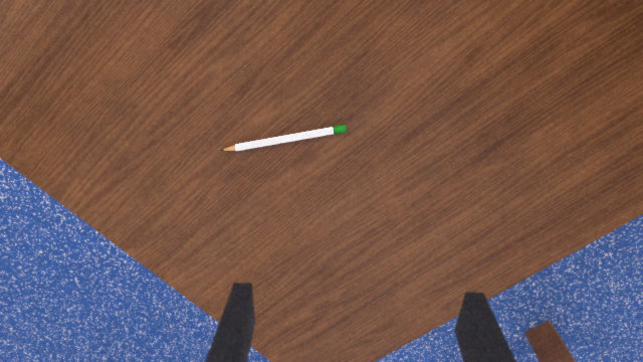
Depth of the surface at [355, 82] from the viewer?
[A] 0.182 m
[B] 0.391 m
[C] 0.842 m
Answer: B
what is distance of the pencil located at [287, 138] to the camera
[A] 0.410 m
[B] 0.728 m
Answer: A
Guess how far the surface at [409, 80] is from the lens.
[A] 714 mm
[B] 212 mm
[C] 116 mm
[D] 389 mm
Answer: D
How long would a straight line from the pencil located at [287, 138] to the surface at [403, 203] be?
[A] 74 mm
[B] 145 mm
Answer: B
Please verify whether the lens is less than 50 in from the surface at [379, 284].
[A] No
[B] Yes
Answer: B
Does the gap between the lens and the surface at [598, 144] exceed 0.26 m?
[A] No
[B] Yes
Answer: B
